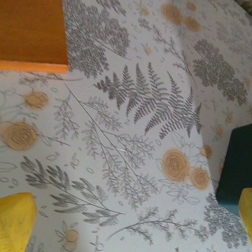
[request] Relative to the gripper, where exactly is the orange block located at column 13, row 31: left/right, above/below, ahead/behind?
[reply] Left by 11.8 cm / up by 6.9 cm / forward by 14.5 cm
